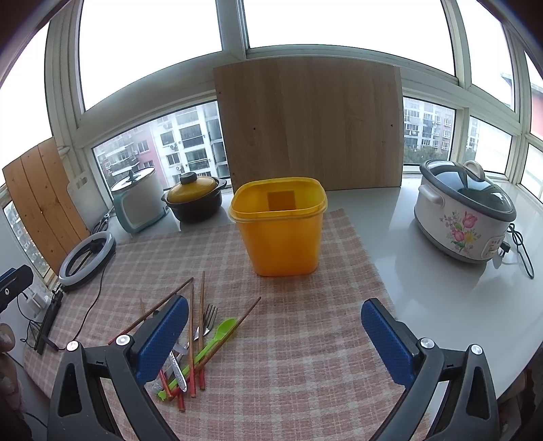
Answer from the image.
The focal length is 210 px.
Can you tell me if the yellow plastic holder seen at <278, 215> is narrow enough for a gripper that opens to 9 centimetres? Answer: no
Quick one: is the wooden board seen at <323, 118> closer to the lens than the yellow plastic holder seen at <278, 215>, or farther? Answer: farther
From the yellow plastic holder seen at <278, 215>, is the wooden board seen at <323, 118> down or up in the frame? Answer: up
